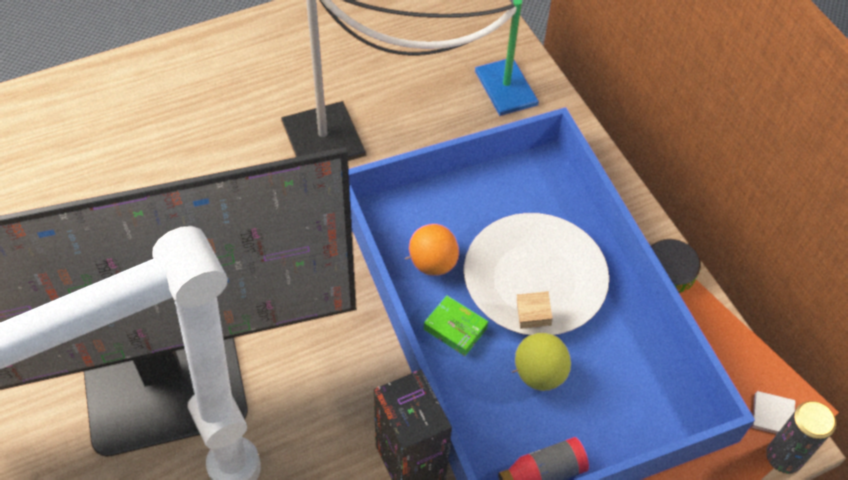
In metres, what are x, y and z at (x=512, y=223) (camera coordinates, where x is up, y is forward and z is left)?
(0.026, 1.643, -0.141)

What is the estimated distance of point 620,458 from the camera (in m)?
1.45

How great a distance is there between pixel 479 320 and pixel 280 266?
363 mm

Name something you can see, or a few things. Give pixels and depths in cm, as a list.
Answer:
- monitor (259,250): 126.5 cm
- box (411,429): 126.9 cm

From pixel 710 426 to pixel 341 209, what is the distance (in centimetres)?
64.0

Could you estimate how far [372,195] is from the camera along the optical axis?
1.69 m

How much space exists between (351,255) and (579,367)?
1.357 feet

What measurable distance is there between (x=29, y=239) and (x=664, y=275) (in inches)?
35.03

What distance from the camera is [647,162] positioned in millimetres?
2179

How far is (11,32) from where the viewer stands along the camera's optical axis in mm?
2737

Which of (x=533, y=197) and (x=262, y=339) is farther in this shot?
(x=533, y=197)

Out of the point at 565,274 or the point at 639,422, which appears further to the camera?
the point at 565,274

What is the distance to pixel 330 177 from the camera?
1.18m

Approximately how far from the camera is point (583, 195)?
1703 millimetres

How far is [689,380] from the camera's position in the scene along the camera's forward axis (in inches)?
59.76

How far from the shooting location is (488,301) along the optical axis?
1.57 m

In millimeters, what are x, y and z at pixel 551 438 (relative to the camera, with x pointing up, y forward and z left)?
(-282, 1461, -181)

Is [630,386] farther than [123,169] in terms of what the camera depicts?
No
